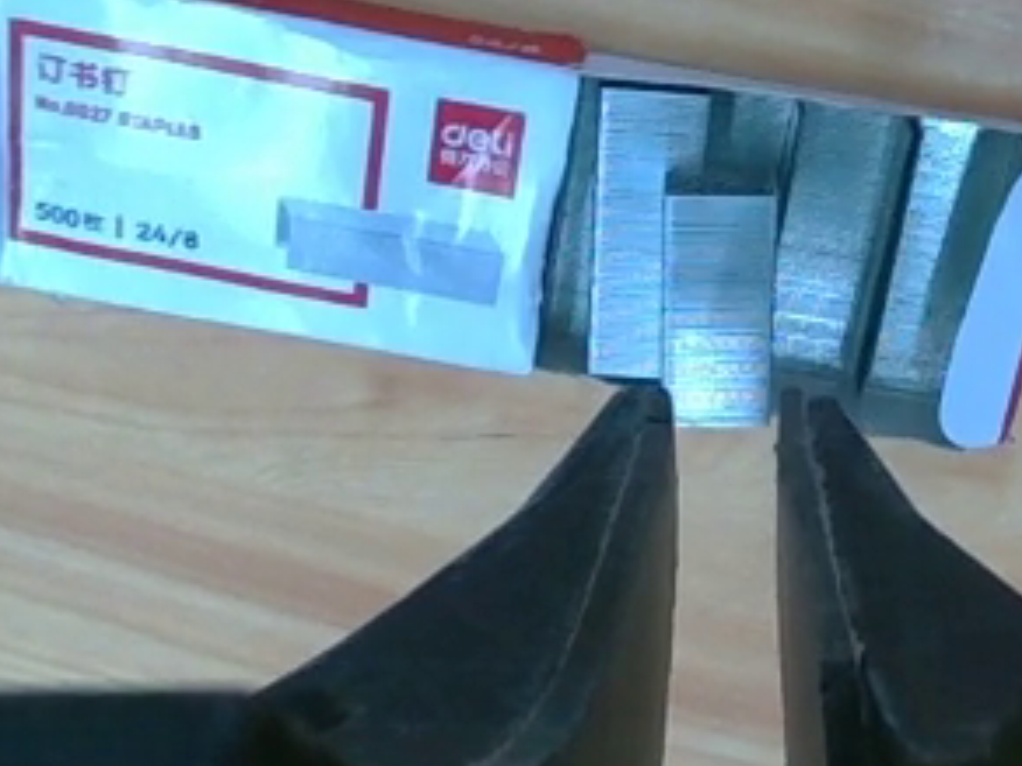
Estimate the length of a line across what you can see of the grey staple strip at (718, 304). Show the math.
Actual span ≈ 2.6 cm
Edge pixels: (716, 425), (721, 198)
Span in pixels = sqrt((721 - 716)^2 + (425 - 198)^2) = 227 px
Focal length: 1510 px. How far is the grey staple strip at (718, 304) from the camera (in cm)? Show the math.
Depth = focal length * actual span / span in pixels = 1510 * 2.6 / 227 = 17.3 cm
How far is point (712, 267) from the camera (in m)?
0.174
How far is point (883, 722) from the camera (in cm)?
6.8
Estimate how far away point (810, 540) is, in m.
0.104
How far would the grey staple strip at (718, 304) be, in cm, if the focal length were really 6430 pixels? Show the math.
Depth = focal length * actual span / span in pixels = 6430 * 2.6 / 227 = 73.6 cm
